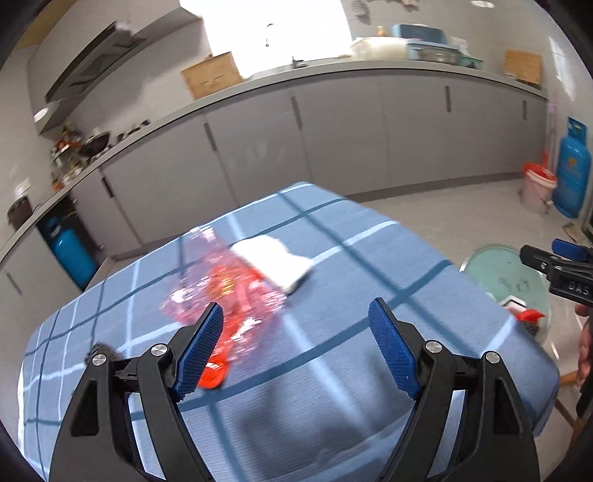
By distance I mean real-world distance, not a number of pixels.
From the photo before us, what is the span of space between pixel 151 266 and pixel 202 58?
158.5 centimetres

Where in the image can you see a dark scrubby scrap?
(100, 347)

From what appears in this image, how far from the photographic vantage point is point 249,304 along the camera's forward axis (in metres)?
0.215

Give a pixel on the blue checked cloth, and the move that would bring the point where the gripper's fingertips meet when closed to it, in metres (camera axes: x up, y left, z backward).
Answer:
[352, 389], offset (-0.082, -0.047, -0.021)

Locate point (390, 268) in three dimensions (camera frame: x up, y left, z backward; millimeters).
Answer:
(-28, -107, -237)

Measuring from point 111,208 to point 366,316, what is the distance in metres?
1.673

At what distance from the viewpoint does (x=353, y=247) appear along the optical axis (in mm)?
279

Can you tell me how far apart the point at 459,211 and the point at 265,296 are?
1233 mm

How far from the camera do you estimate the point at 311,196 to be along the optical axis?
1.335ft

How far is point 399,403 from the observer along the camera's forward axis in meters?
0.130

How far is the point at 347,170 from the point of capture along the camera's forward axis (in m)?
1.125

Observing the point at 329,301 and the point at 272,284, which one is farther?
the point at 272,284

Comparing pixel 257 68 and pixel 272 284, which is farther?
pixel 257 68

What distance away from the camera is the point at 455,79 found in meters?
0.746

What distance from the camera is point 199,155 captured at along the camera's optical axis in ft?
3.432

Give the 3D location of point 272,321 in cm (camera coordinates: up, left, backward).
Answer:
(-7.9, 2.2, -22.4)

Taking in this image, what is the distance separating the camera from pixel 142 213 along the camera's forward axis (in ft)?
4.038

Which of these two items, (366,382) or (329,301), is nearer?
(366,382)

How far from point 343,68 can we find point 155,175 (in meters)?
1.125
